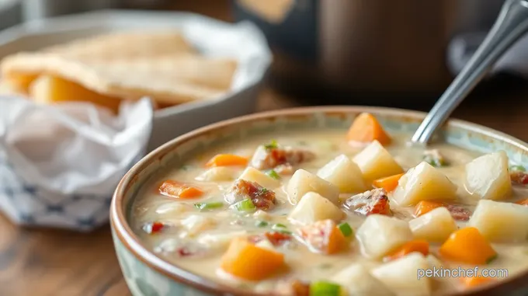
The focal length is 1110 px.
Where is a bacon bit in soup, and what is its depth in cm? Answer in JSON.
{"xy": [279, 158], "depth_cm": 42.5}
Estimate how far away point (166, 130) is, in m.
0.518
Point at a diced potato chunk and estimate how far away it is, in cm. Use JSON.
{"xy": [423, 186], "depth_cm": 39.0}
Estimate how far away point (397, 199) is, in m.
0.393
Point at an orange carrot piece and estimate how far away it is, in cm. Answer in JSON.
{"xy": [250, 260], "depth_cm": 34.1}
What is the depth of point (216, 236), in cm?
36.3
